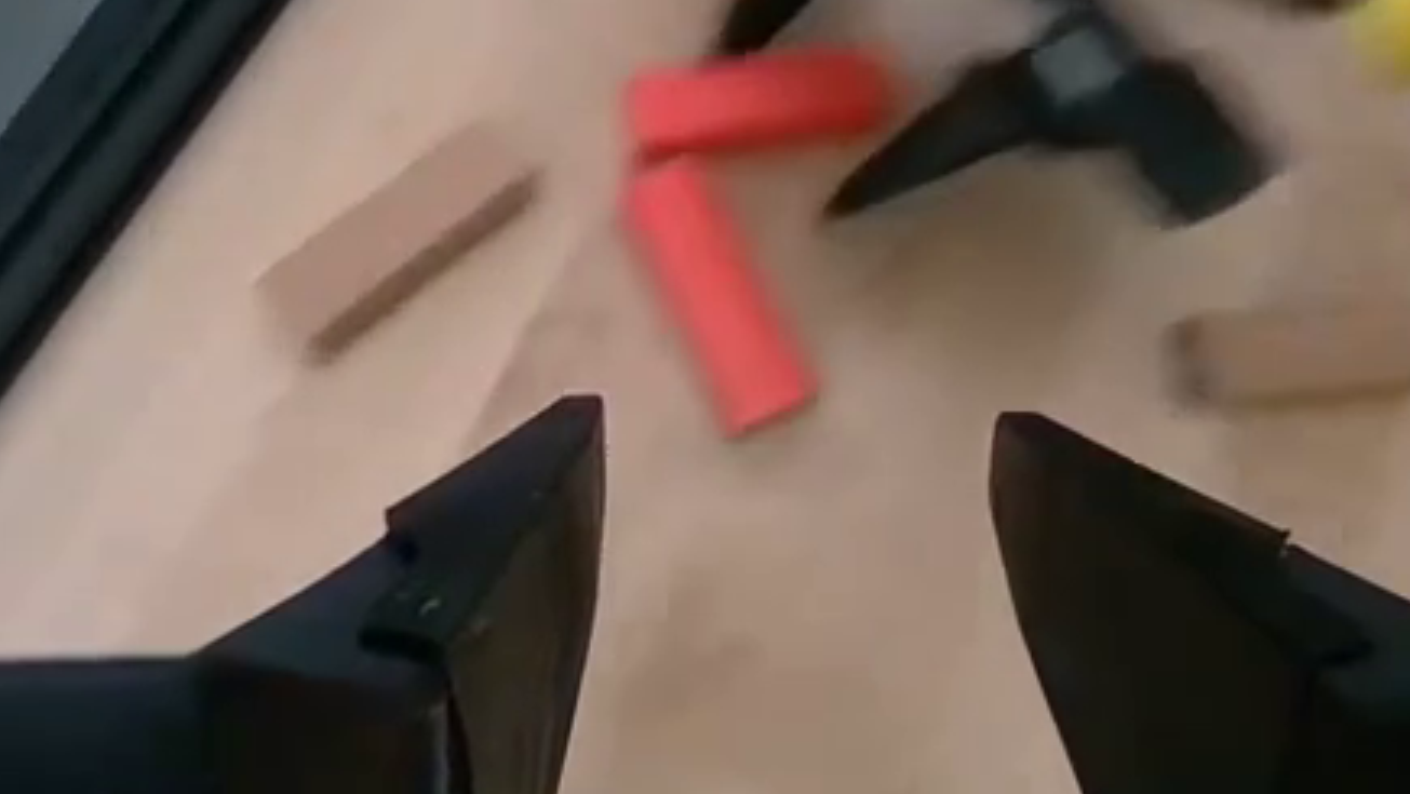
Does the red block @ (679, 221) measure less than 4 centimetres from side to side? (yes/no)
Yes.

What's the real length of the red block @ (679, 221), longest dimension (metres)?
0.08 metres.

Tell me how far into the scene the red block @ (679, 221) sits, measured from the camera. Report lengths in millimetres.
285 millimetres.

